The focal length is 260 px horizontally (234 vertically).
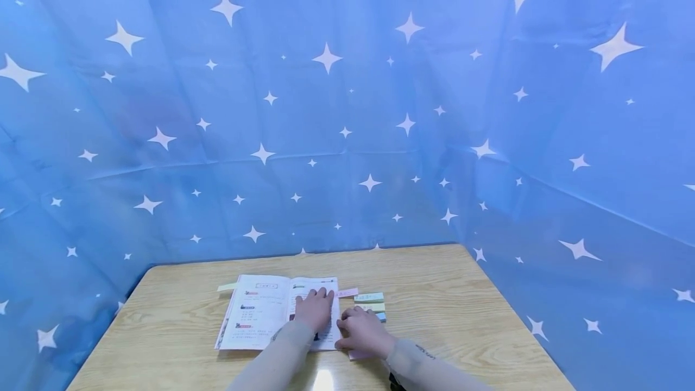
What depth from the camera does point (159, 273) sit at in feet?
2.450

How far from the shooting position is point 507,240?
2.097 feet

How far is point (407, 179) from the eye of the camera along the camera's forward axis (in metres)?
0.732

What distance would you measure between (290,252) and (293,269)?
6.7 cm

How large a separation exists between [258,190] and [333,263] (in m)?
0.337

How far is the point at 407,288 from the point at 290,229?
385 mm

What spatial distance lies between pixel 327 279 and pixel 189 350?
356mm

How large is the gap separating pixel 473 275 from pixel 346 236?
15.38 inches

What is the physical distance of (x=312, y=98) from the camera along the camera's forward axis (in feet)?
1.979

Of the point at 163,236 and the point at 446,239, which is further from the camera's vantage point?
the point at 446,239

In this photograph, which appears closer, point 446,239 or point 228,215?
point 228,215

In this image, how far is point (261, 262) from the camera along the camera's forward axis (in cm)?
81.3

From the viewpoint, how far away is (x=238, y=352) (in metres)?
0.559

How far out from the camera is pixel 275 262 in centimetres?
81.3

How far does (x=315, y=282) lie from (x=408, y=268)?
27.9 cm

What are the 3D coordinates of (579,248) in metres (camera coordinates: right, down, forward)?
(0.426, 0.106, 0.456)

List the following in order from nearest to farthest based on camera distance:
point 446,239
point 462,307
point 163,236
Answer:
point 462,307 < point 163,236 < point 446,239

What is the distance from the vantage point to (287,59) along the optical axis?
554 millimetres

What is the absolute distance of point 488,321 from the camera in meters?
0.624

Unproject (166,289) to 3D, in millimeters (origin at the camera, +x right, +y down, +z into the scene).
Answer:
(-472, 283, 697)

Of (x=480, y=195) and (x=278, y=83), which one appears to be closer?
(x=278, y=83)

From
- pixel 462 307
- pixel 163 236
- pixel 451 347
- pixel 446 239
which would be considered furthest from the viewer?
pixel 446 239

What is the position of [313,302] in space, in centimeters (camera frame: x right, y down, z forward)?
(-6.3, 27.7, 59.6)
